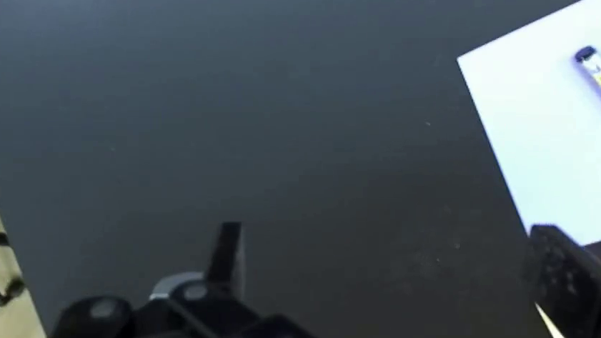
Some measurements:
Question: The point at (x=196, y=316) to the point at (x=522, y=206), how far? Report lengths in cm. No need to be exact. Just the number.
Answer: 55

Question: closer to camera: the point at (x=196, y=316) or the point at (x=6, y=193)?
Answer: point at (x=196, y=316)

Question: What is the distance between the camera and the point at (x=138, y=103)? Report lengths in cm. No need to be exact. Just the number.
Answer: 61

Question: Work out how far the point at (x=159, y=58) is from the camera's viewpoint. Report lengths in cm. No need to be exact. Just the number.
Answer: 59

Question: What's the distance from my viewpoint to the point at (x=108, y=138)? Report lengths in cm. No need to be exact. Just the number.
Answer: 64

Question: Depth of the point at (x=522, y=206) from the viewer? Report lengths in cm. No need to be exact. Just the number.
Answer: 59

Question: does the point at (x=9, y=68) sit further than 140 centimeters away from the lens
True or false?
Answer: false

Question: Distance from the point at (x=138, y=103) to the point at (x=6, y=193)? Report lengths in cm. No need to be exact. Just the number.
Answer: 25

